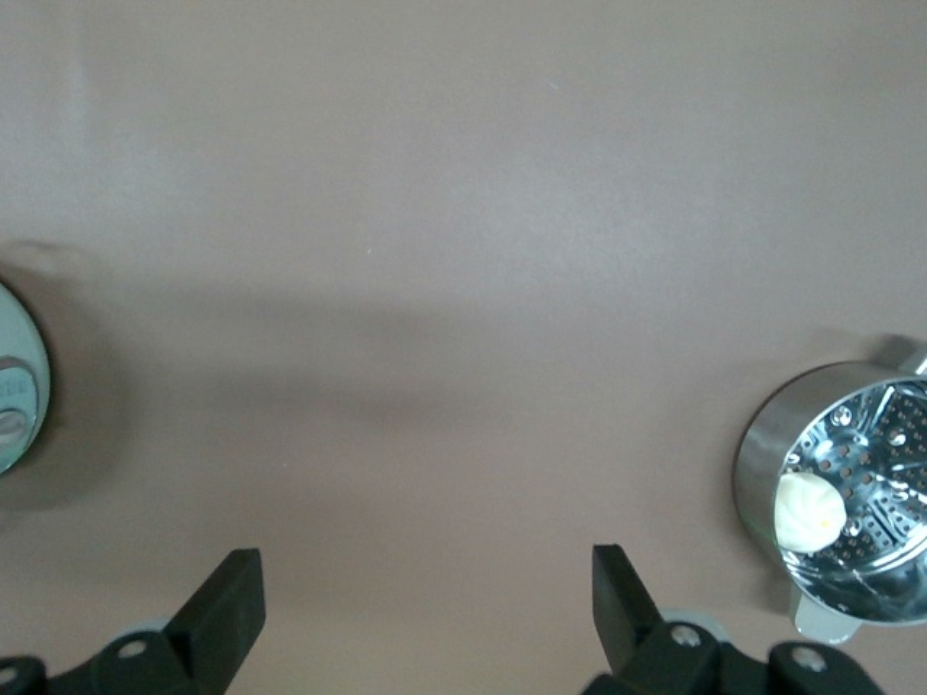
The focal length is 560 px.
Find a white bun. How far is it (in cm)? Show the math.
Pixel: (806, 510)
Edge pixels: (810, 472), (810, 553)
Size in pixels = 553 - 472 = 81 px
Actual size: about 7.9 cm
Depth = focal length * actual size / size in pixels = 560 * 7.9 / 81 = 54.6 cm
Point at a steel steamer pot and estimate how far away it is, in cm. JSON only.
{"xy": [846, 501], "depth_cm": 58.1}
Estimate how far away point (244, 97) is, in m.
0.532
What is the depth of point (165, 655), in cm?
10.2
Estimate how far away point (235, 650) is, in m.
0.129
